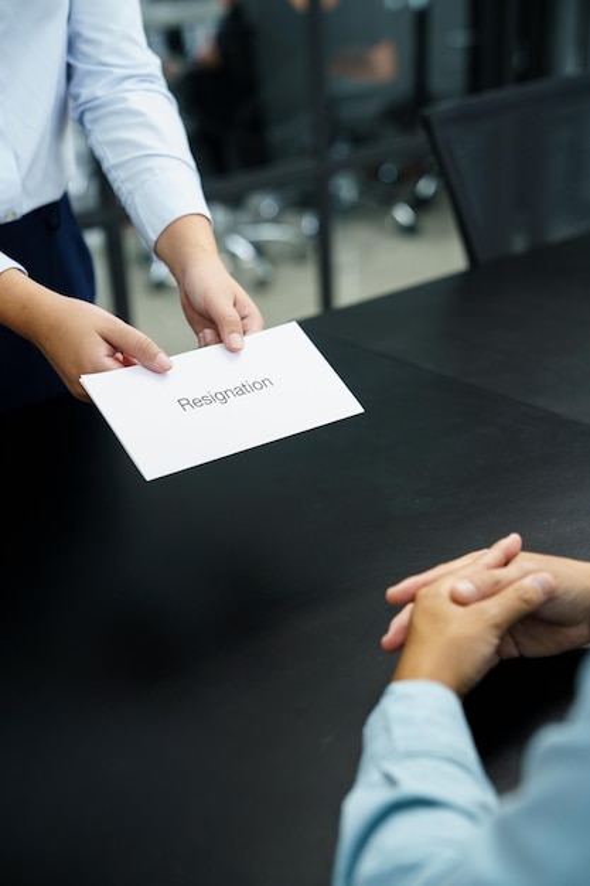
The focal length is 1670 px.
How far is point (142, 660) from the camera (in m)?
1.59
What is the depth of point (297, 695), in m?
1.53
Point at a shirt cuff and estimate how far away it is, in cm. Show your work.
Position in the image: (419, 725)
Edge pixels: (368, 718), (470, 732)
Span in pixels = √((470 − 368)² + (732 − 718)²) = 103 px
Physical span ≈ 8.5 cm
Distance from the camera = focal length × physical span / span in pixels = 1670 × 8.5 / 103 = 137.8 cm
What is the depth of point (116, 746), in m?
1.50
